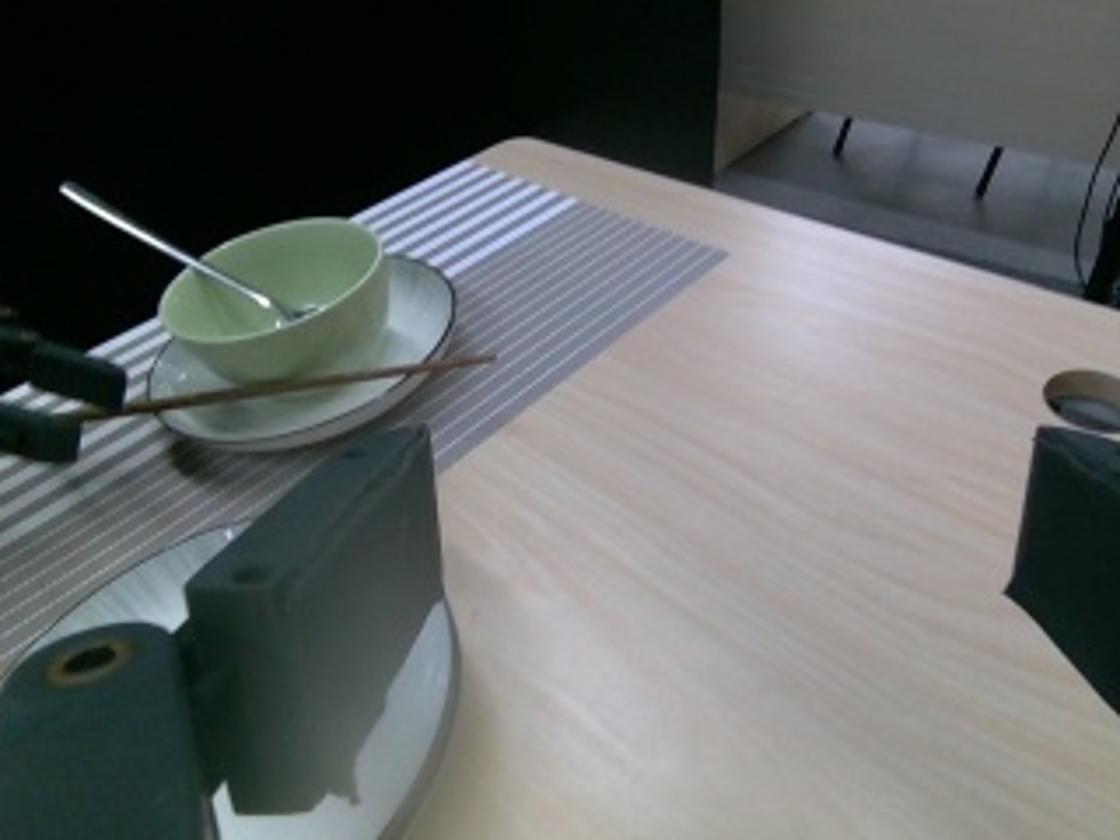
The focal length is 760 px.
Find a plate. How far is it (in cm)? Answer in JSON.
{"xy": [281, 421], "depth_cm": 43.2}
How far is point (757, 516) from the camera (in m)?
0.360
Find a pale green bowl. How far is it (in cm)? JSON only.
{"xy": [313, 260], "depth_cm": 47.1}
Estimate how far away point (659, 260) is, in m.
0.533
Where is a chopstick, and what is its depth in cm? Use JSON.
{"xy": [148, 407], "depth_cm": 40.1}
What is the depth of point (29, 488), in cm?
42.3
